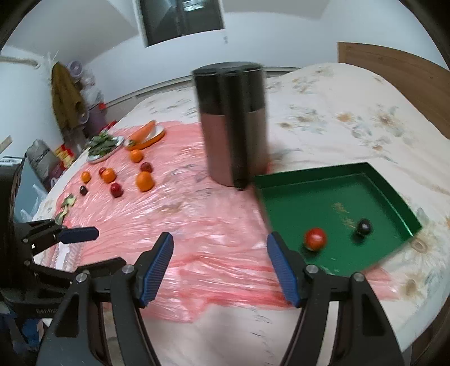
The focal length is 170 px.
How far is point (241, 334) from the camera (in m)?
0.136
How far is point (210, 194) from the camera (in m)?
0.335
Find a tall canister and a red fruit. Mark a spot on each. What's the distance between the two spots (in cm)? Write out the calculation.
Tall canister: pixel (233, 123), depth ≈ 21.6 cm
Red fruit: pixel (315, 239), depth ≈ 19.7 cm
Gap in the image plane ≈ 18.6 cm
Depth gap = 21.6 - 19.7 = 1.9 cm
Distance = √(gap in the image plane² + depth gap²) = √(18.6² + 1.9²) = 18.7 cm
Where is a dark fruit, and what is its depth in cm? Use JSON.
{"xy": [363, 227], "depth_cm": 19.4}
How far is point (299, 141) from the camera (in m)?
0.429
